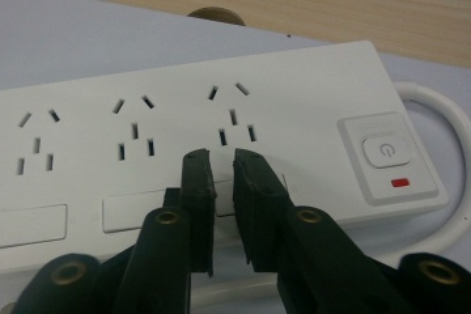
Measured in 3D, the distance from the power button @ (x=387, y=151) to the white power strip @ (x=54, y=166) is 138 millimeters.
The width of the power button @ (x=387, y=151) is 13 millimeters.
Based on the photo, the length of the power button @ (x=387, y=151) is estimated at 19 millimeters.
